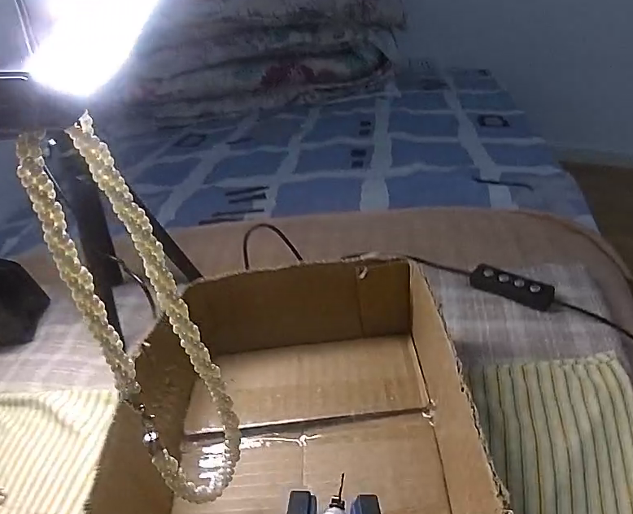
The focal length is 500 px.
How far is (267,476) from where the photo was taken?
259 millimetres

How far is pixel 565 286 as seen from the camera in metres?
0.37

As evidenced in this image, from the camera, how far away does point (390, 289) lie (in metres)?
0.34

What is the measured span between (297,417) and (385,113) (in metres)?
0.78

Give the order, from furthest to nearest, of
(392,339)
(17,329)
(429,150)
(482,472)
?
(429,150), (17,329), (392,339), (482,472)

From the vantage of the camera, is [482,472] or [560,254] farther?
[560,254]

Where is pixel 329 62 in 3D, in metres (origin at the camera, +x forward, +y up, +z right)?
(1.041, 0.431, 0.026)

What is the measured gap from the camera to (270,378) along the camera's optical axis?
1.078 feet

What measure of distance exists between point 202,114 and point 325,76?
29.2 cm

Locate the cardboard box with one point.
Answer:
[447, 330]

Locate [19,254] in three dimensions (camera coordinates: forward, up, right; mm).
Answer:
(683, 28, -457)

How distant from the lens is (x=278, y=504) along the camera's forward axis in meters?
0.24

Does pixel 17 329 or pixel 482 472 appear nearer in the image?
pixel 482 472

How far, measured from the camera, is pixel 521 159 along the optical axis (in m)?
0.69

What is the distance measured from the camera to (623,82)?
135.2 cm

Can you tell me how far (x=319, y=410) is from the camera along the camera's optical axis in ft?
0.97

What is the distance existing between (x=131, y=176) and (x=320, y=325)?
0.65m

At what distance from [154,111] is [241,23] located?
299 millimetres
